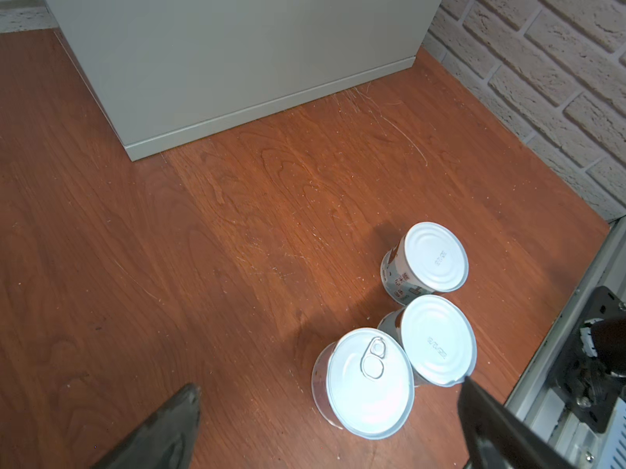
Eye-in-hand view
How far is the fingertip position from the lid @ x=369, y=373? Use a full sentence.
The gap from the gripper tips to the lid @ x=369, y=373 is around 13.3 centimeters.
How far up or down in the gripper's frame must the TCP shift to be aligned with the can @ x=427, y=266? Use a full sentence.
The up/down move of the end effector in its own frame that lines it up with the can @ x=427, y=266 is 5.3 centimeters down.
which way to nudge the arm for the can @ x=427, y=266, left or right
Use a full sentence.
In the photo, the can @ x=427, y=266 is found to the right of the gripper.
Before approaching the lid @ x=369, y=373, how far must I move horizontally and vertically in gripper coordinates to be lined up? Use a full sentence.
The sideways and vertical offset from the gripper's axis to the lid @ x=369, y=373 is 3.4 centimeters to the right and 9.6 centimeters down.
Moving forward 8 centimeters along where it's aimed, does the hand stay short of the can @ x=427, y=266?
Yes.
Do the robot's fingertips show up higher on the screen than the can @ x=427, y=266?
No.
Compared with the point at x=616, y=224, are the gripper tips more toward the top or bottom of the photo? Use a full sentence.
The gripper tips are nearer the bottom of the photo than the point at x=616, y=224.
